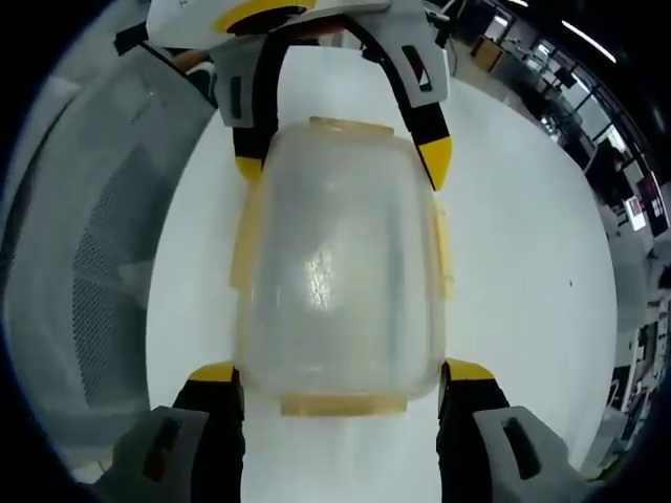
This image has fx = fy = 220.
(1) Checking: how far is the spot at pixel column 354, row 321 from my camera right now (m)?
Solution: The spot at pixel column 354, row 321 sits about 0.13 metres away.
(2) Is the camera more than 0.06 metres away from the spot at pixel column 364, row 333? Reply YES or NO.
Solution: YES
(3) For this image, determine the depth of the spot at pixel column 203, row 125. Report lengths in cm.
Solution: The camera is 22 centimetres from the spot at pixel column 203, row 125.
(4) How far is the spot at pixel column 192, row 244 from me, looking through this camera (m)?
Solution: It's 0.17 metres away.
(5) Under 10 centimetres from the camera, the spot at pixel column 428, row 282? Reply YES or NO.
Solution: NO
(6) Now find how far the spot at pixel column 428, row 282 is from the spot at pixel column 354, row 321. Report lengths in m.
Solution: Around 0.06 metres.
